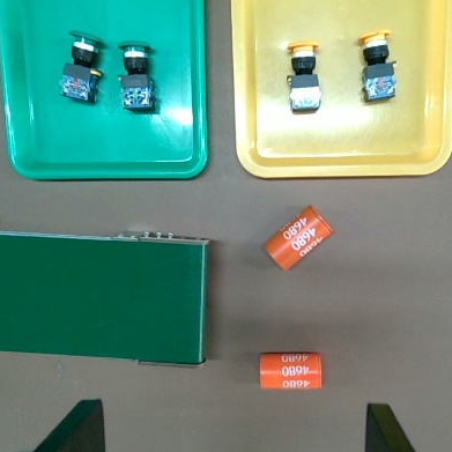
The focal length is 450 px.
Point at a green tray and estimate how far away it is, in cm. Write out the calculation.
Position in the image: (61, 136)
Edge pixels: (1, 75), (204, 75)
Apparent span = 204 - 1 = 203 px
Real span ≈ 25.2 cm
Depth = focal length × real span / apparent span = 450 × 25.2 / 203 = 55.9 cm
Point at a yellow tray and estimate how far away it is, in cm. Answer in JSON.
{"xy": [400, 134], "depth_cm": 56.8}
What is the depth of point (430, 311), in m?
0.60
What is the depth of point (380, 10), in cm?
54.2
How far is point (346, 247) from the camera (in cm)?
59.2
